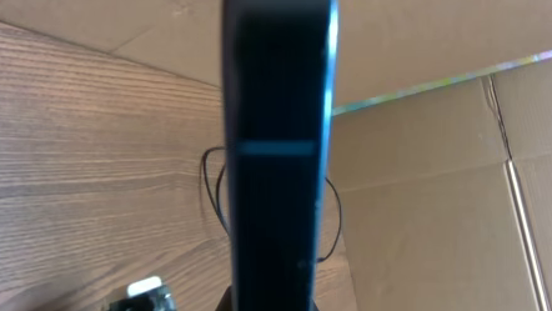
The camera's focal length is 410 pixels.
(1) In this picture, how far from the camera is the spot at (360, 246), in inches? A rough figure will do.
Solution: 44
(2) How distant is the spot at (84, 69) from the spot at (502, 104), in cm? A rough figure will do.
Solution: 91
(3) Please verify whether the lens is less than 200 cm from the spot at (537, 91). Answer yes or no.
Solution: yes
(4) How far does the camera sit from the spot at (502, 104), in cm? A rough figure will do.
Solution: 97
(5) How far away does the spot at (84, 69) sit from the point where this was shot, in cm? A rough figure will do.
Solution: 47
